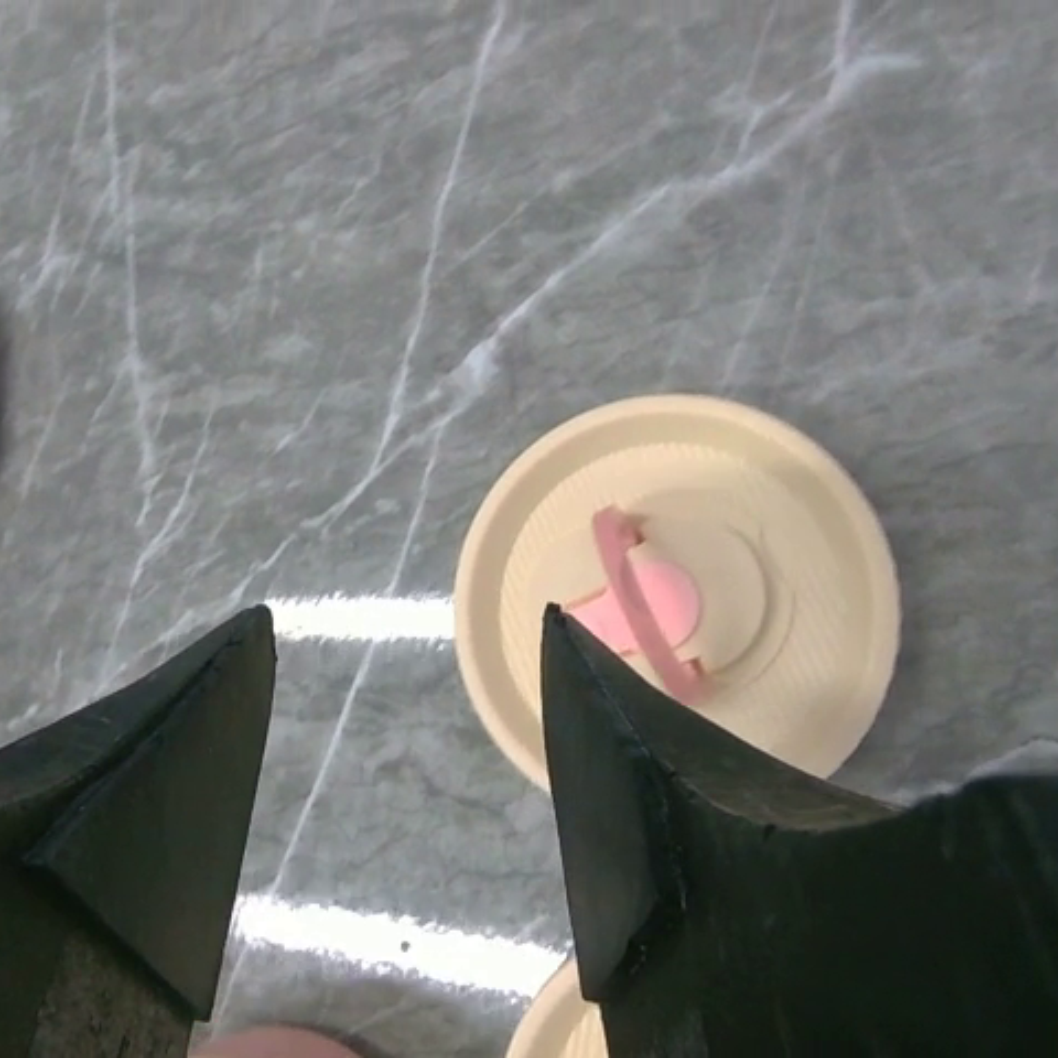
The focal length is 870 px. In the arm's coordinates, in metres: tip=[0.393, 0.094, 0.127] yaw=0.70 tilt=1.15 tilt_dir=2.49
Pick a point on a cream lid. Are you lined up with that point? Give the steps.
Cream lid: pixel (748, 554)
Where the gripper would land if it went straight down: (596, 667)
Error right in the image ≈ 0.046 m
Error up in the image ≈ 0.027 m
Image right, in the arm's axes = (cos(yaw), sin(yaw)) = (cos(0.70), sin(0.70)) = (0.765, 0.644)
Image up, in the arm's axes = (-sin(yaw), cos(yaw)) = (-0.644, 0.765)
Move = error right · image right + error up · image up = 0.046 · (0.765, 0.644) + 0.027 · (-0.644, 0.765) = (0.018, 0.050) m
Goal = tip + move = (0.393, 0.094) + (0.018, 0.050) = (0.411, 0.144) m
Length of the move = √(0.018² + 0.050²) = 0.053 m
Lined up (within 0.02 m)? 0.053 ≥ 0.02, so no
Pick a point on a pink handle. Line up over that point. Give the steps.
Pink handle: pixel (629, 589)
Where the gripper would land if it went straight down: (596, 667)
Error right in the image ≈ 0.022 m
Error up in the image ≈ 0.015 m
Image right, in the arm's axes = (cos(yaw), sin(yaw)) = (cos(0.70), sin(0.70)) = (0.765, 0.644)
Image up, in the arm's axes = (-sin(yaw), cos(yaw)) = (-0.644, 0.765)
Move = error right · image right + error up · image up = 0.022 · (0.765, 0.644) + 0.015 · (-0.644, 0.765) = (0.007, 0.026) m
Goal = tip + move = (0.393, 0.094) + (0.007, 0.026) = (0.400, 0.120) m
Length of the move = √(0.007² + 0.026²) = 0.027 m
Already lined up (within 0.02 m)? 0.027 ≥ 0.02, so no
